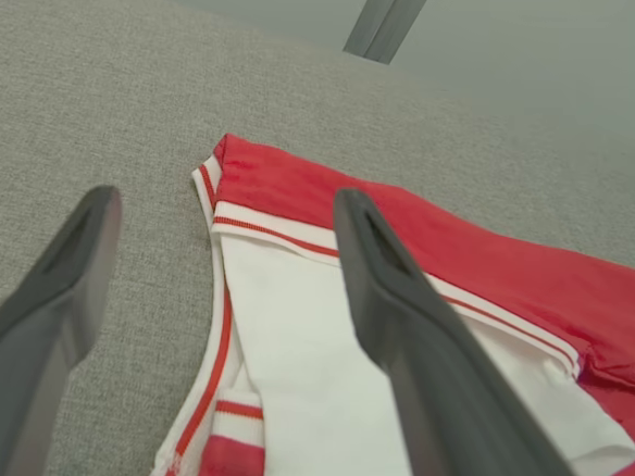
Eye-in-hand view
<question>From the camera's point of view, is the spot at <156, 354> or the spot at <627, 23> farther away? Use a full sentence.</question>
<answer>Given the spot at <627, 23> and the spot at <156, 354>, the farther one from the lens is the spot at <627, 23>.</answer>
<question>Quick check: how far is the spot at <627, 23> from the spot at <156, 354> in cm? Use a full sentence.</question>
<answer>Going straight from the spot at <627, 23> to the spot at <156, 354> covers 82.2 centimeters.</answer>
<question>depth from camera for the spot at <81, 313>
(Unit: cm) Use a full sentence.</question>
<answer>The spot at <81, 313> sits 7.7 centimeters from the camera.</answer>
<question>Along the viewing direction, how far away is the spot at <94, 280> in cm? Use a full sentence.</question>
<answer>The image puts the spot at <94, 280> at a depth of 8.1 centimeters.</answer>
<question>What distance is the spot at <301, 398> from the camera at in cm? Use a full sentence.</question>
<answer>The spot at <301, 398> is at a depth of 19.3 centimeters.</answer>
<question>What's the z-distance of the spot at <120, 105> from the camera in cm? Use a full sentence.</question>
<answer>The spot at <120, 105> is at a depth of 27.0 centimeters.</answer>
